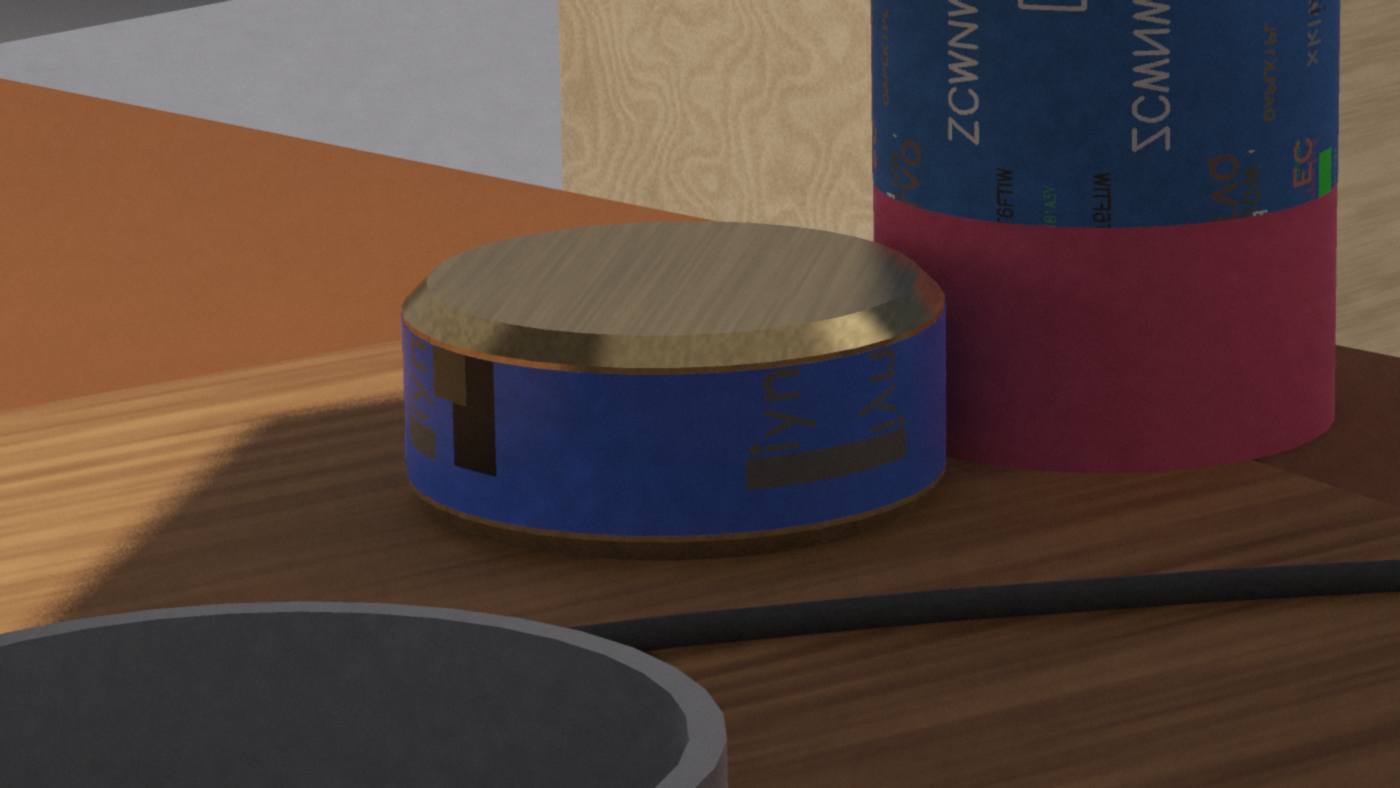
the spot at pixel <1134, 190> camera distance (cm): 84.3
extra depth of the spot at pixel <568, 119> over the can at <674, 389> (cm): 203.4
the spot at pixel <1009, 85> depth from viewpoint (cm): 84.3
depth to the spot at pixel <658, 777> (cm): 44.0
